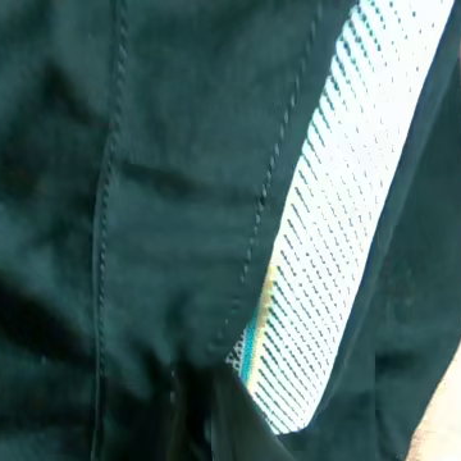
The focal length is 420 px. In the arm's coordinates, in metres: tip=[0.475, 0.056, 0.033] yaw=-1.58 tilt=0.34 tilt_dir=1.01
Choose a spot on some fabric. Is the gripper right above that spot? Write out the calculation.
Fabric: pixel (53, 142)
Going straight down, the gripper lands at: (224, 346)
Gap right in the image ≈ -0.050 m
Gap up in the image ≈ 0.052 m
Image right, in the arm's axes = (cos(yaw), sin(yaw)) = (cos(-1.58), sin(-1.58)) = (-0.009, -1.000)
Image up, in the arm's axes = (-sin(yaw), cos(yaw)) = (1.000, -0.009)
Move = gap right · image right + gap up · image up = -0.050 · (-0.009, -1.000) + 0.052 · (1.000, -0.009) = (0.052, 0.050) m
Goal = tip + move = (0.475, 0.056) + (0.052, 0.050) = (0.527, 0.106) m
Length of the move = √(0.052² + 0.050²) = 0.072 m
Lined up (within 0.02 m)? 0.072 ≥ 0.02, so no
